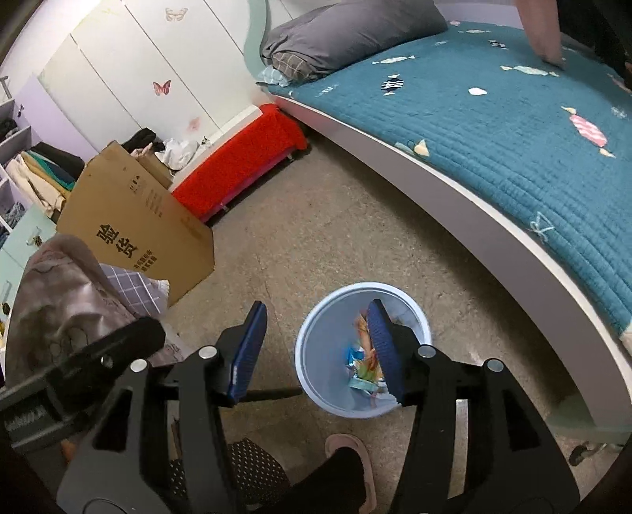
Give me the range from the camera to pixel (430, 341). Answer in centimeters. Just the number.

32.9

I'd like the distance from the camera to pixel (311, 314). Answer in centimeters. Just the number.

46.3

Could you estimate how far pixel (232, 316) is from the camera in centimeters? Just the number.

93.1

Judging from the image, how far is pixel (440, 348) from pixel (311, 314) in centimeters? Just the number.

35.7

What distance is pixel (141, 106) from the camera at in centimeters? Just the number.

104.9

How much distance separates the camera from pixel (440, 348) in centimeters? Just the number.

52.7

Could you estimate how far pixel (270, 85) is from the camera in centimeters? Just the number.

119.5

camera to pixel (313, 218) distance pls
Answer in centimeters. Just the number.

103.2

